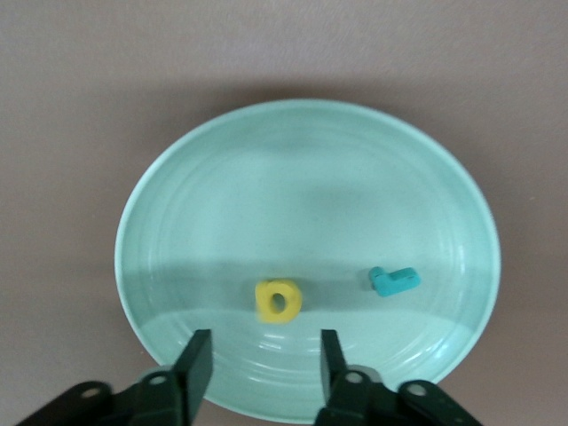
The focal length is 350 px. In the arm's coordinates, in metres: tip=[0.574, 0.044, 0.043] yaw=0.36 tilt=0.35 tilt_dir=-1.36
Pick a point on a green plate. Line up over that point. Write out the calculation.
Green plate: at (314, 193)
Where the gripper would land: (272, 296)
Offset right in the image ≈ 0.023 m
Offset up in the image ≈ 0.061 m
Image right, in the arm's axes = (cos(yaw), sin(yaw)) = (cos(0.36), sin(0.36)) = (0.936, 0.352)
Image up, in the arm's axes = (-sin(yaw), cos(yaw)) = (-0.352, 0.936)
Move = offset right × image right + offset up × image up = 0.023 × (0.936, 0.352) + 0.061 × (-0.352, 0.936) = (0.000, 0.065) m
Target = tip + move = (0.574, 0.044) + (0.000, 0.065) = (0.574, 0.109) m
Distance to move = √(0.000² + 0.065²) = 0.065 m
Lined up before the move (within 0.02 m)? 0.065 ≥ 0.02, so no
